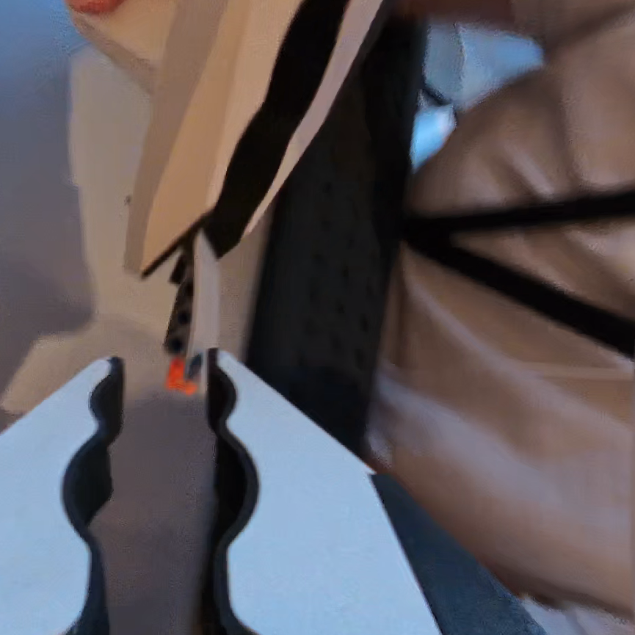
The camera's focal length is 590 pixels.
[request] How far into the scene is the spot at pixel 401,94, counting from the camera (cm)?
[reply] Looks like 45.4 cm.
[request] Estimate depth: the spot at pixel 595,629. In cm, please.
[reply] The depth is 29.5 cm.
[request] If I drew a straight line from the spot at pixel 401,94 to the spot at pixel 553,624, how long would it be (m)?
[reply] Estimated: 0.337 m.
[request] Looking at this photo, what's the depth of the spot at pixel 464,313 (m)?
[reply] 0.403 m from the camera.
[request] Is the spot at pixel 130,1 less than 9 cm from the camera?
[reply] No
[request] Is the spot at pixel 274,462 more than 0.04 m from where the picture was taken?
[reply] Yes
